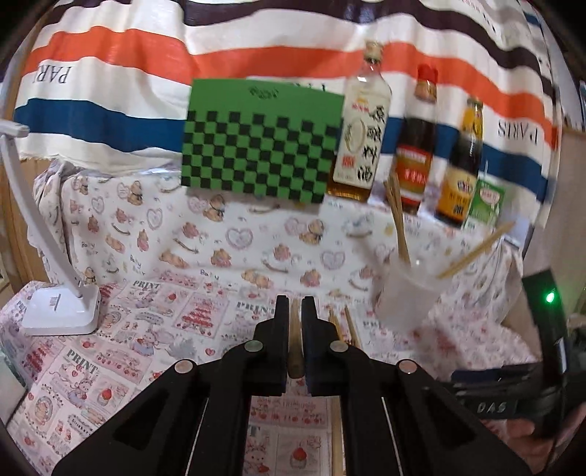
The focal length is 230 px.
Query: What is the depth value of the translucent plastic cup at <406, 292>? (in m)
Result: 0.252 meters
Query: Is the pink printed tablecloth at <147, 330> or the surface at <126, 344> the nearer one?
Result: the surface at <126, 344>
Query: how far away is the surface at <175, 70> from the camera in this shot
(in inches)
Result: 8.5 inches
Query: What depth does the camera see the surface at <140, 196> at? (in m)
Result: 0.263 meters
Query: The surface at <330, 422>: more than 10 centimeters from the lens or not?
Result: yes
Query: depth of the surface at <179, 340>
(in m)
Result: 0.206 meters
